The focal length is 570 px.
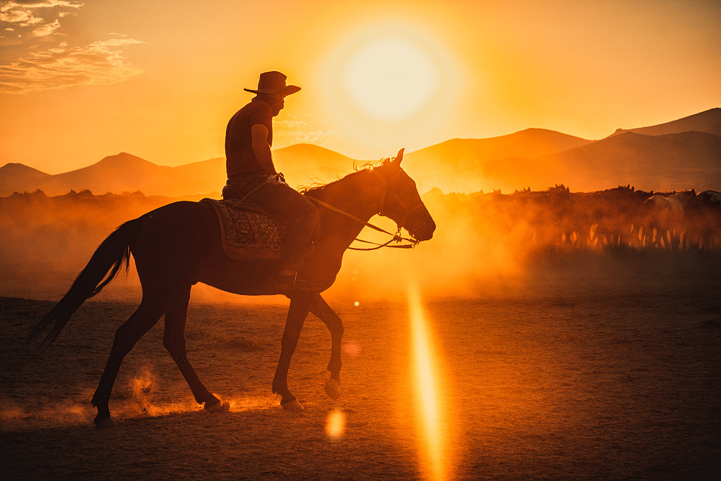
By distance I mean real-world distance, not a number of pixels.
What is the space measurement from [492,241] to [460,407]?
23857mm

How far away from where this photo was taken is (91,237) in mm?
29078

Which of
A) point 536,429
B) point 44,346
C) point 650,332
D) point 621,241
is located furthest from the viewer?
point 621,241

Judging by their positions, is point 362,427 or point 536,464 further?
point 362,427

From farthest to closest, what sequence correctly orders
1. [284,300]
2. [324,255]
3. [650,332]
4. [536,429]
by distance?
[284,300], [650,332], [324,255], [536,429]

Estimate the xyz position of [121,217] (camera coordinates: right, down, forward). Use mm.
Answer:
(-12913, -1255, 30641)

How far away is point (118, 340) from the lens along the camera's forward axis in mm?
5363

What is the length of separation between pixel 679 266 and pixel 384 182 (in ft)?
62.6

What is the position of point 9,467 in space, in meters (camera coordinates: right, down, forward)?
(-2.72, 1.76, 4.39)

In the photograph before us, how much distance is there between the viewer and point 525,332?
10.3m

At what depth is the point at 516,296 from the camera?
14828 mm

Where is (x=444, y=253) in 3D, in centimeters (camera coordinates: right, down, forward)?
(411, 62, 2773)

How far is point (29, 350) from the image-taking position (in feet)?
26.3

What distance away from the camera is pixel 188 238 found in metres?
5.55

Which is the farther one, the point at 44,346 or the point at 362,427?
the point at 44,346

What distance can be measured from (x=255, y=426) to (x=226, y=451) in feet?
2.25

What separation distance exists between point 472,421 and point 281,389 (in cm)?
206

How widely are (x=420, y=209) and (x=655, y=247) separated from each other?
23.8 meters

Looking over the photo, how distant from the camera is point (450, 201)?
107 feet

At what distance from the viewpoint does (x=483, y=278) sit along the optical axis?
1908cm

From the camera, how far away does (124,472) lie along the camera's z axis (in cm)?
434

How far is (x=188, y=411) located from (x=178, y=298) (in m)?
1.31
